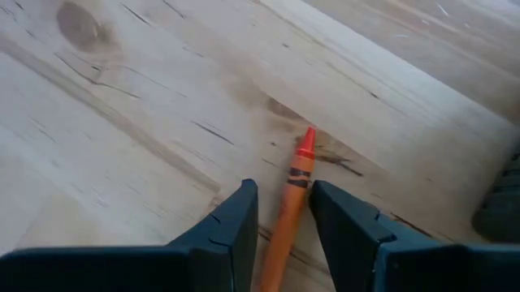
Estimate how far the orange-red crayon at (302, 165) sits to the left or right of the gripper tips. Estimate: 0.4 cm to the right.
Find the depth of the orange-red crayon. The depth is 10.4 cm.
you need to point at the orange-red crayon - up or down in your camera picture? Move up in the image.
